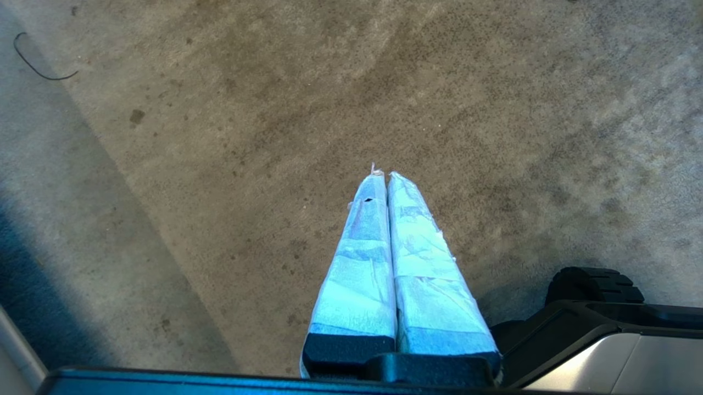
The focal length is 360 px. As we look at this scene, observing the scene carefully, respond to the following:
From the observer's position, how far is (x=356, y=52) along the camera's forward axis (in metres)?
0.53

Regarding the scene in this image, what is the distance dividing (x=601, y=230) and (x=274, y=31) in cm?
58.6

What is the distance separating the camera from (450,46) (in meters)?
0.53

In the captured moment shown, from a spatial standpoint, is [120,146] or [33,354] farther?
[120,146]

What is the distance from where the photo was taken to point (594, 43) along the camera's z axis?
52.3cm

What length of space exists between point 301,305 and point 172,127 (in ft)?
1.12

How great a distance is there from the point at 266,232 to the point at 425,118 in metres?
0.30

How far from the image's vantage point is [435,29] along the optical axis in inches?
20.57

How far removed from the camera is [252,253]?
0.56 m

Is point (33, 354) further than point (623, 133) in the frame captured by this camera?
No

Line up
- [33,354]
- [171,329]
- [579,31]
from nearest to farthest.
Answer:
[33,354] < [579,31] < [171,329]

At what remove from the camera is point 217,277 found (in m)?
0.56

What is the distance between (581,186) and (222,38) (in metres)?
0.59

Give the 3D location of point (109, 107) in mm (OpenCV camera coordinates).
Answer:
(-369, -145, 538)

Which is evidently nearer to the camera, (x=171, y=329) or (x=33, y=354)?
(x=33, y=354)

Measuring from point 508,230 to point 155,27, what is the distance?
0.62 m

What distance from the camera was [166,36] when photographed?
0.53 m

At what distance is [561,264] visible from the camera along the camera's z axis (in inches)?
21.96

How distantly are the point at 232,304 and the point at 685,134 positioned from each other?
74.6cm

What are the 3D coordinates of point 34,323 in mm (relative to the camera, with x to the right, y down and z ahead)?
(-515, 197, 575)

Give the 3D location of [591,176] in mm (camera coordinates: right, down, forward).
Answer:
(369, -39, 543)

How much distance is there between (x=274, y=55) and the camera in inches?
20.77

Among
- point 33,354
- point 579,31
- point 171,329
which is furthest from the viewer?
point 171,329
